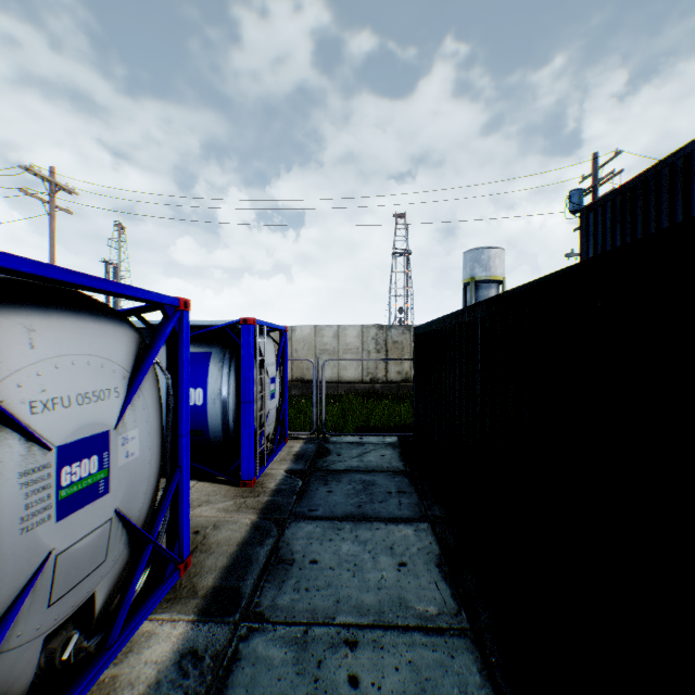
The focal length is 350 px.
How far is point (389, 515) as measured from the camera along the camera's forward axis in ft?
16.9

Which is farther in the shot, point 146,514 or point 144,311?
point 144,311

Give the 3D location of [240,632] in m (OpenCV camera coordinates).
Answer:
(-0.93, 2.48, 3.02)

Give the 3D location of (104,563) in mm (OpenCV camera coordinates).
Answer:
(-1914, 1700, 2740)

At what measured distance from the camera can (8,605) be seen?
1.98 metres

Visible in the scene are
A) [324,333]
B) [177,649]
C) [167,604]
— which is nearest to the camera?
[177,649]

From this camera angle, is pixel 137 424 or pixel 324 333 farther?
pixel 324 333

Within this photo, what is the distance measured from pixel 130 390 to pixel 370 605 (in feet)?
9.83

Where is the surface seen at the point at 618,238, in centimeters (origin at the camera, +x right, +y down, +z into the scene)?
(592, -238, 759)

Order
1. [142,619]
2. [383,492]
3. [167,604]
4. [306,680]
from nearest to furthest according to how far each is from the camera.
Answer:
[306,680] → [142,619] → [167,604] → [383,492]

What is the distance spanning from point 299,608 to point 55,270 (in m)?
3.46

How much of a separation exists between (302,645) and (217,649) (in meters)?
0.69

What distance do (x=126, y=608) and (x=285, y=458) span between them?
4828mm

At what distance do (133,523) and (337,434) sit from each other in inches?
258

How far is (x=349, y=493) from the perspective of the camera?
5898 millimetres

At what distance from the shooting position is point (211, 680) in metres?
2.59

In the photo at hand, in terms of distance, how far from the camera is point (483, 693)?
2490mm

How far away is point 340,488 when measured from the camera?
20.1 feet

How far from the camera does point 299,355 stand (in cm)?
1792

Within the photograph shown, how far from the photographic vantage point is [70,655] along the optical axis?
2.47 m

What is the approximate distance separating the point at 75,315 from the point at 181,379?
1.37 meters

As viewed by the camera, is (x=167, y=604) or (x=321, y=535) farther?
(x=321, y=535)

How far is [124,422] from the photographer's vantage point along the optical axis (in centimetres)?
290
